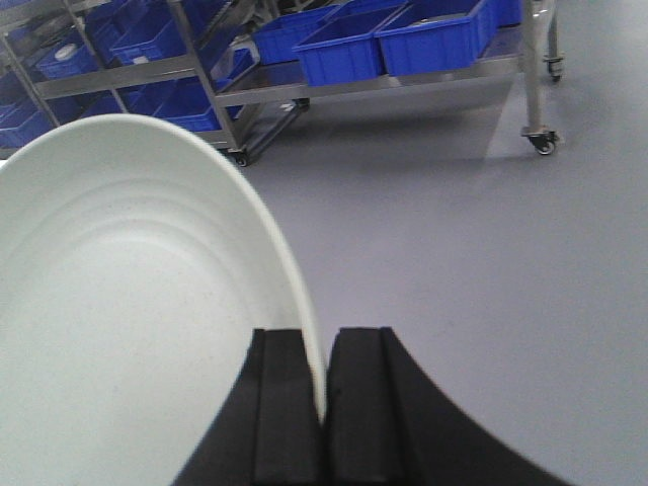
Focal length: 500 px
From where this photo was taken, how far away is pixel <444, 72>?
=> 181.0 cm or so.
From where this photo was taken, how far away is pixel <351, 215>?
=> 195.3 cm or so.
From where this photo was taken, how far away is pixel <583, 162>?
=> 177.8 cm or so.
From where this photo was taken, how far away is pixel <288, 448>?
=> 8.2 cm or so.
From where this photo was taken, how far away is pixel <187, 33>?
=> 226.4 cm or so.
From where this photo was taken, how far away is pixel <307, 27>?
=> 243.8 cm or so.
